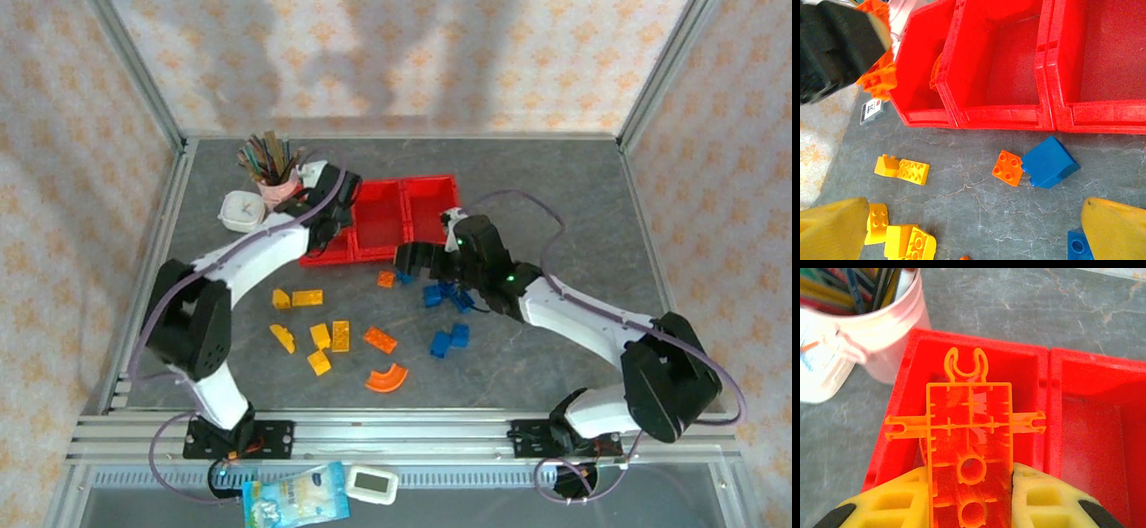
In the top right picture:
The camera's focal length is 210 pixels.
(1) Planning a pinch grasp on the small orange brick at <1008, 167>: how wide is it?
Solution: 3.3cm.
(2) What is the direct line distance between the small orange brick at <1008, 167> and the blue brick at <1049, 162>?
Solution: 5.7cm.
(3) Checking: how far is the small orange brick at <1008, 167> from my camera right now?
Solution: 23.7cm.
